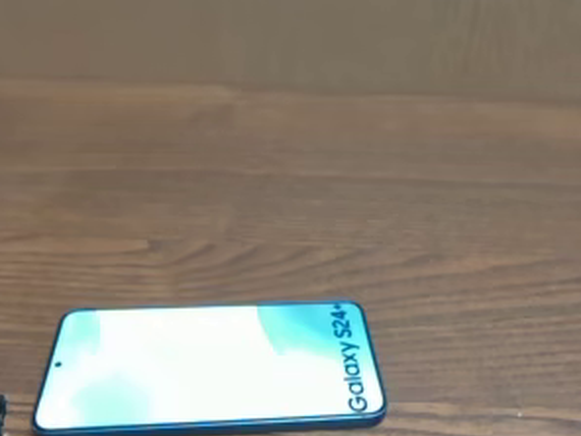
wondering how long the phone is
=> 6.1 in
